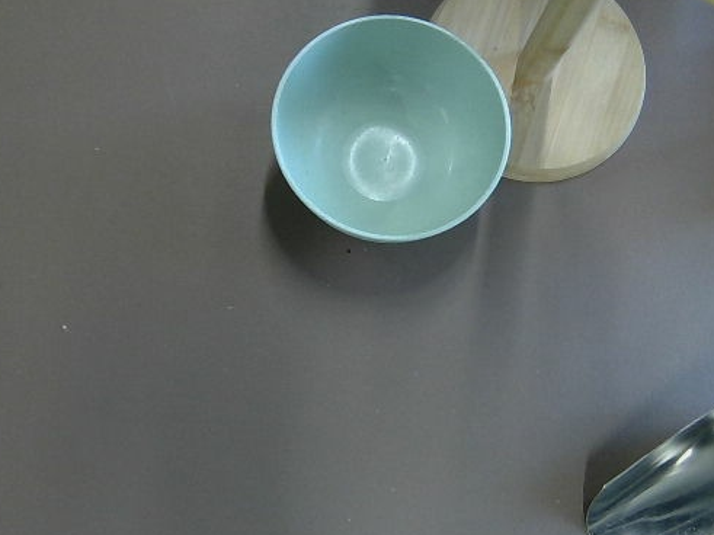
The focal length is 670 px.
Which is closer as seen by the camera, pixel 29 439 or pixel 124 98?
pixel 29 439

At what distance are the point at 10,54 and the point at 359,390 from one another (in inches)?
12.07

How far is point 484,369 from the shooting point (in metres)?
0.410

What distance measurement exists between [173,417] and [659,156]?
0.352 meters

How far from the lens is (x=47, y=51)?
440 mm

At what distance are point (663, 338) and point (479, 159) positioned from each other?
164 millimetres

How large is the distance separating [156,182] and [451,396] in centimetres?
22.6

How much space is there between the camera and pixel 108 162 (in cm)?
42.6

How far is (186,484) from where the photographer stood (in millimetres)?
388

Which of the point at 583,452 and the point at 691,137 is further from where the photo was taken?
the point at 691,137

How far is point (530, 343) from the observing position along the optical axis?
414 mm

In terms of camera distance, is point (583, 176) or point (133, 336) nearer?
point (133, 336)

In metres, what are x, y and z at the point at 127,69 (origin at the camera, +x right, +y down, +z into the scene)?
(-0.147, -0.127, 0.440)

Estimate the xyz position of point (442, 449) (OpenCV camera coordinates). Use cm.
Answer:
(5.2, 11.0, 39.8)

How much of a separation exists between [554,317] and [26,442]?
0.323 meters

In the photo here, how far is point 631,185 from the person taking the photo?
1.441 feet

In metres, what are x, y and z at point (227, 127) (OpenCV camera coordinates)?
(-0.082, -0.089, 0.435)

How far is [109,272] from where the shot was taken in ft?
1.351

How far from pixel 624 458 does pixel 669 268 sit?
0.125m

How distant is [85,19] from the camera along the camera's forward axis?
0.445 metres

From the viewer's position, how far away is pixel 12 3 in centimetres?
44.5
